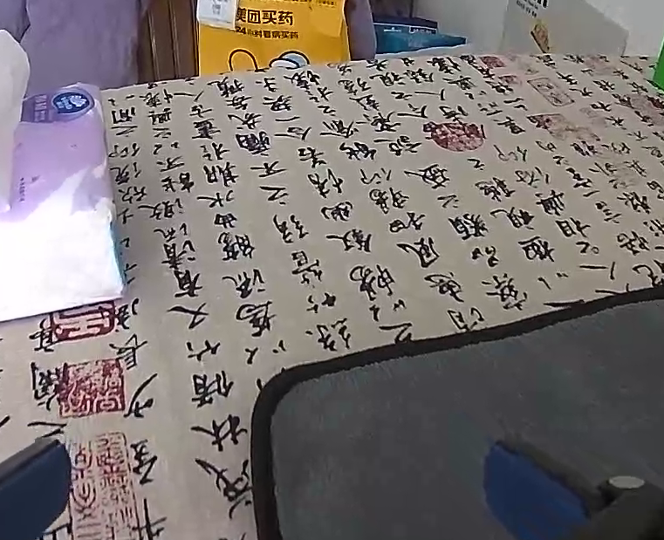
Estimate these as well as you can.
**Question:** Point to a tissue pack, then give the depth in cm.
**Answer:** <20, 219>, 28 cm

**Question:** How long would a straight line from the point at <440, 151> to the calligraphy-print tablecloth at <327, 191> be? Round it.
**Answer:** 10 cm.

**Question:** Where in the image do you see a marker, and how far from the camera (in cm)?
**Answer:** Not found.

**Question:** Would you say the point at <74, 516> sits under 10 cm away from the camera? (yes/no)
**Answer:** No.

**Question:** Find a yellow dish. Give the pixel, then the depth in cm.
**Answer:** Not in the image.

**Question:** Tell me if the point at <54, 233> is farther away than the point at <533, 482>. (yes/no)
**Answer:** Yes.

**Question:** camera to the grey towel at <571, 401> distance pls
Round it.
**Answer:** 28 cm.

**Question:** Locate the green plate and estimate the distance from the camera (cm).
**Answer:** Not in this picture.

